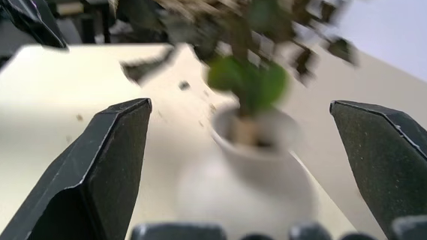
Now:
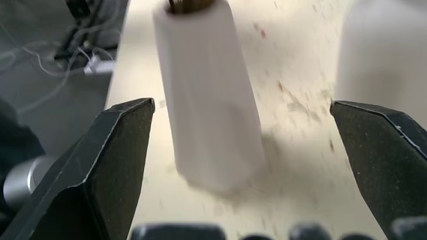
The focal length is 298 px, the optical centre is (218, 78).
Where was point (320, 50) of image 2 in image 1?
[192, 183]
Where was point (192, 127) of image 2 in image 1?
out of view
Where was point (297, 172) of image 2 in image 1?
out of view
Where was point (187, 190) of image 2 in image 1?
out of view
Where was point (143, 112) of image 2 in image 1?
on the gripper
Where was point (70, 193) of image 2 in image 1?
on the gripper
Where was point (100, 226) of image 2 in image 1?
on the gripper
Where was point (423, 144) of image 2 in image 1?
on the gripper
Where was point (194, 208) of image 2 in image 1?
out of view
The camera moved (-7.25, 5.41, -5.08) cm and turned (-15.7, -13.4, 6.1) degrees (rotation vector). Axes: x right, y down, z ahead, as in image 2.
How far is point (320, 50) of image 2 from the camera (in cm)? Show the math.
Same point in image 1: (192, 183)
Lens distortion: small
Corrected for the turn = (192, 183) rotated by (15.7, 13.4, -6.1) degrees = (268, 96)
Disparity in x = 268 - 320 = -52 px
Pixels from centre = 268 - 218 = 50 px
Depth = (focal length · move right - pixels from centre · move ahead) / disparity = (298 · (-7.25) - 50 · (-5.08)) / (-52) = (-2160.5 - (-254)) / (-52) = -1906.5 / (-52) = 36.7 cm
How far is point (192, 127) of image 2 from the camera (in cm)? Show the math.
Same point in image 1: out of view, so can't triangulate
Estimated depth ≈ 20.0 cm
